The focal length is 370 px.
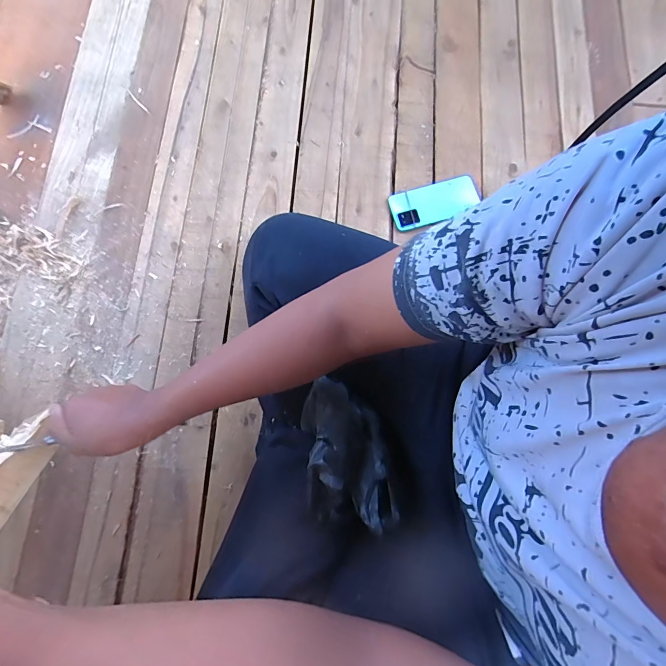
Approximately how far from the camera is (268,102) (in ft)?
2.482

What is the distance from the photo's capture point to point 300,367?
0.393 meters

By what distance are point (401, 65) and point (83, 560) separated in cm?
106.4

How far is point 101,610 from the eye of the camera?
266mm

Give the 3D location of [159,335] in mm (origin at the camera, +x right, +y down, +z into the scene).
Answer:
(-298, 4, 644)

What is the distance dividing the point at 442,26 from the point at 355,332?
81.5 centimetres

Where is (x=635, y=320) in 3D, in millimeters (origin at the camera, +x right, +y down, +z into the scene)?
(151, -6, 186)

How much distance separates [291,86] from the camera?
76.3 centimetres

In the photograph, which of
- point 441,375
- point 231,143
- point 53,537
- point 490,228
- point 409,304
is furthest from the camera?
point 231,143

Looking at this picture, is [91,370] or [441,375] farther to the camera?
[91,370]

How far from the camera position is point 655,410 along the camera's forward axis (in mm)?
183

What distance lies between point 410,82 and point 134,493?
91.8 cm

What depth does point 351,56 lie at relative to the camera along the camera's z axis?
2.540 ft

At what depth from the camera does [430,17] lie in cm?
80.7

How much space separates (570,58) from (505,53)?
0.138m

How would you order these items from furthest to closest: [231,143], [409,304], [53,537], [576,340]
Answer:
[231,143] → [53,537] → [409,304] → [576,340]

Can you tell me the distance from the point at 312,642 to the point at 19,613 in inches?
7.63

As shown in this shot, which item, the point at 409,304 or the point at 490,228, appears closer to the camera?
the point at 490,228

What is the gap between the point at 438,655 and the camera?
0.285 meters

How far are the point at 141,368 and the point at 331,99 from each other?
2.083 ft

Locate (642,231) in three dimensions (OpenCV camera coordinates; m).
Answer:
(0.144, -0.047, 0.174)

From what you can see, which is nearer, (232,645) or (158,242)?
(232,645)

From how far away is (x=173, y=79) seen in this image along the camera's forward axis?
75.7 cm
